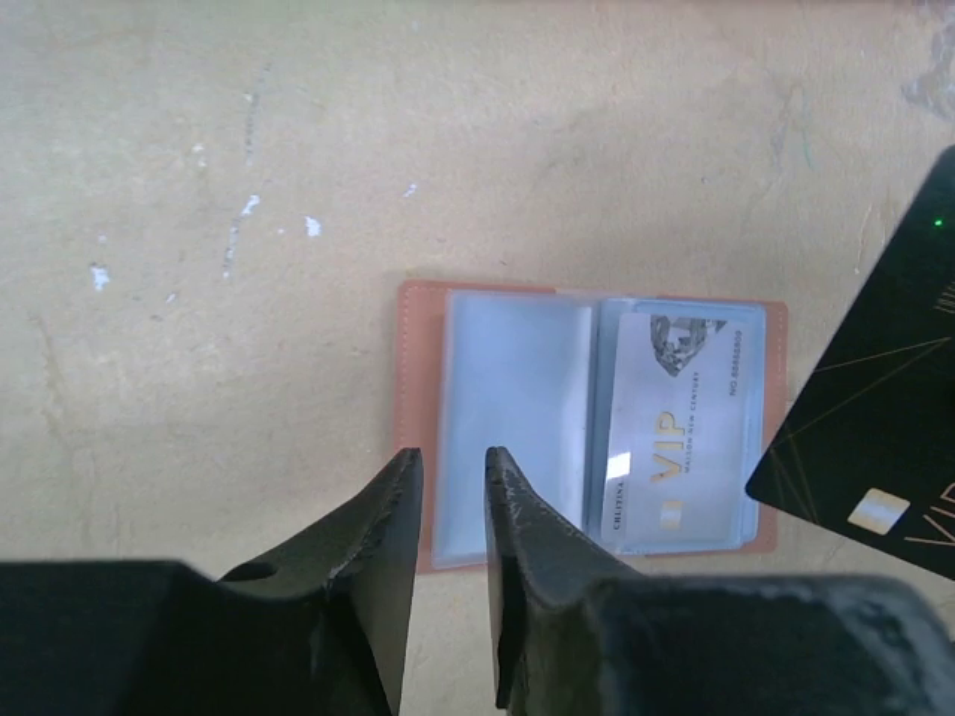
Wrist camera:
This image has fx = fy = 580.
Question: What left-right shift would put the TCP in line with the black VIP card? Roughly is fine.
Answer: 92 mm to the right

